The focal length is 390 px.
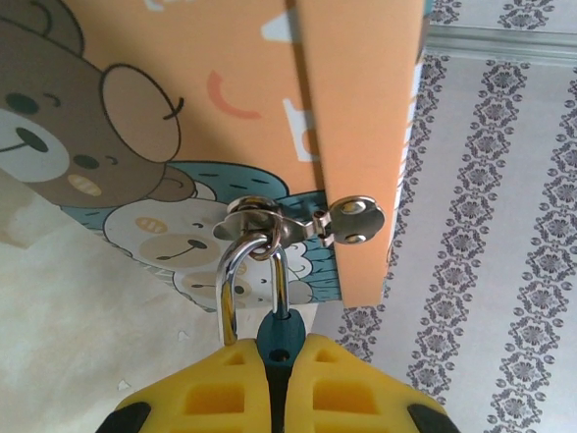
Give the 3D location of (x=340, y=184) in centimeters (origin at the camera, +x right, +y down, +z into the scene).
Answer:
(0.9, -0.6, 7.1)

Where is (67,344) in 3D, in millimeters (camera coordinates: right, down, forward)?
(-92, 53, 156)

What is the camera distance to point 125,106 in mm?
60

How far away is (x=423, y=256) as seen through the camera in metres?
0.692

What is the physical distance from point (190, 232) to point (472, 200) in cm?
68.0

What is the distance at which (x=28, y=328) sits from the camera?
13.6cm

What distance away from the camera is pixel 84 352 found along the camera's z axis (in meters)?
0.167

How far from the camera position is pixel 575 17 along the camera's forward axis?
2.017ft

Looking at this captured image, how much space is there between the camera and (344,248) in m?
0.100

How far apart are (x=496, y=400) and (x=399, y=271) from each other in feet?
0.825

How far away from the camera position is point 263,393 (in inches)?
2.61

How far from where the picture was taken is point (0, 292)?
0.404 feet

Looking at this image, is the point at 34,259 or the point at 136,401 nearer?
the point at 136,401

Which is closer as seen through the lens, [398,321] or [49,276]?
[49,276]

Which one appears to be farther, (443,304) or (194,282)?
(443,304)

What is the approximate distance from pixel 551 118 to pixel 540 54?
113mm

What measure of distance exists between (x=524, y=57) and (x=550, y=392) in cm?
55.9

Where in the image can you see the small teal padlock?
(286,326)
